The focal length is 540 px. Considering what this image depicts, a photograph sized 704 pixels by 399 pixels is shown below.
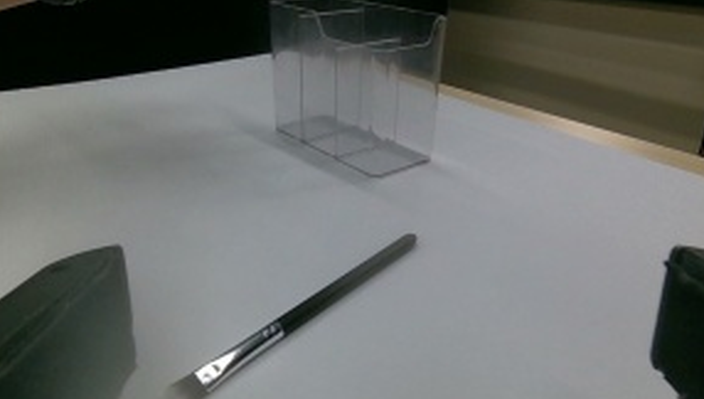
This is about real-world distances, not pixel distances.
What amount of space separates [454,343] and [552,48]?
4.935 feet

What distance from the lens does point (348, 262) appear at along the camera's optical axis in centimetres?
27.3

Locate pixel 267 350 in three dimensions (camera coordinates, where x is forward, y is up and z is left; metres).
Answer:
(0.215, -0.062, 0.035)

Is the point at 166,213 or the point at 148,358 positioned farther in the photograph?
the point at 166,213

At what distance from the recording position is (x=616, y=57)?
4.723 ft

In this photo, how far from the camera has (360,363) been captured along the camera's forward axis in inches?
8.26

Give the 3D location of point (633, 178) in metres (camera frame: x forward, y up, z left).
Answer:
(0.374, 0.014, -0.195)

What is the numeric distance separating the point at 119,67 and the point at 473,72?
1230 mm

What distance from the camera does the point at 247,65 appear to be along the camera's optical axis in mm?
641

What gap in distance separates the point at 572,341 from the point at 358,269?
0.330 ft

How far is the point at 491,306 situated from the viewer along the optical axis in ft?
0.80

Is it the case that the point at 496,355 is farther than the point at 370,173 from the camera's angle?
No

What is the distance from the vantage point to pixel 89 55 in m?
0.74

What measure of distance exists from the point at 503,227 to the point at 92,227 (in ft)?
0.77

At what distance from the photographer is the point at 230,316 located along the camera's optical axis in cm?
23.4

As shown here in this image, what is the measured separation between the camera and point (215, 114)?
0.48 metres

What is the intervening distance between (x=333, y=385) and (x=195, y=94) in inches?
15.77

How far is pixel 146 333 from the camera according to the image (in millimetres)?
221

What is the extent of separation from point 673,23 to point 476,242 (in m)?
1.33

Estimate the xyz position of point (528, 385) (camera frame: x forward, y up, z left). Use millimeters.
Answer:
(200, -71, -67)

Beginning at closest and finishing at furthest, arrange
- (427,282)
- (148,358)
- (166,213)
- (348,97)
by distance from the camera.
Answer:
(148,358) < (427,282) < (166,213) < (348,97)

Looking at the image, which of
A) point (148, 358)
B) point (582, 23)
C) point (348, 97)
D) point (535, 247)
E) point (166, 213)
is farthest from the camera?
point (582, 23)

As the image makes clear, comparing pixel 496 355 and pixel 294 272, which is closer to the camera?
pixel 496 355
